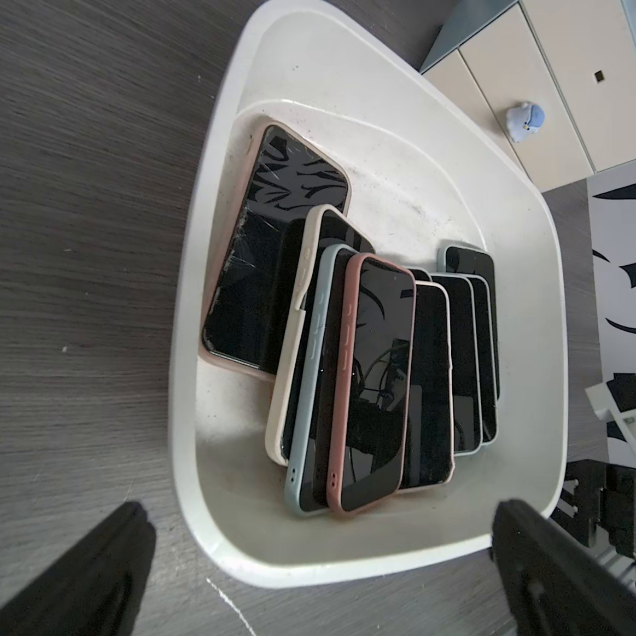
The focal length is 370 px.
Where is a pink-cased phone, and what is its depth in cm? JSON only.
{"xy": [351, 292], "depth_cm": 21.9}
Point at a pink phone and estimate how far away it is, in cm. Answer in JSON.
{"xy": [369, 413], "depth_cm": 22.8}
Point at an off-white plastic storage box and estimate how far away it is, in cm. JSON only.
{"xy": [439, 187], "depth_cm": 35.1}
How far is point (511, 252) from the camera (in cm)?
37.9
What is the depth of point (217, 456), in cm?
21.7
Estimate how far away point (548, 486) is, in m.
0.303
